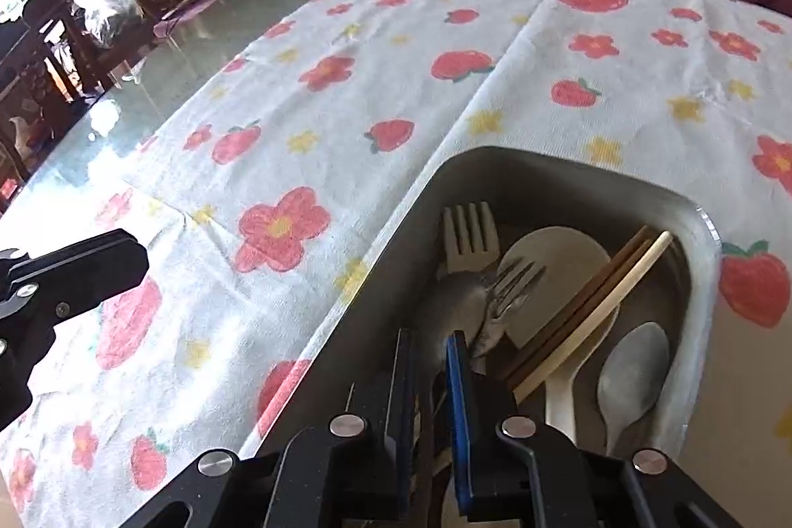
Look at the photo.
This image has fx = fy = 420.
Q: Dragging the metal tray at x=531, y=190 to the left in the image: toward the centre or away from the centre?
A: toward the centre
Q: Looking at this photo directly, which side of the picture is the metal tray at x=531, y=190 on, left or right?
A: right
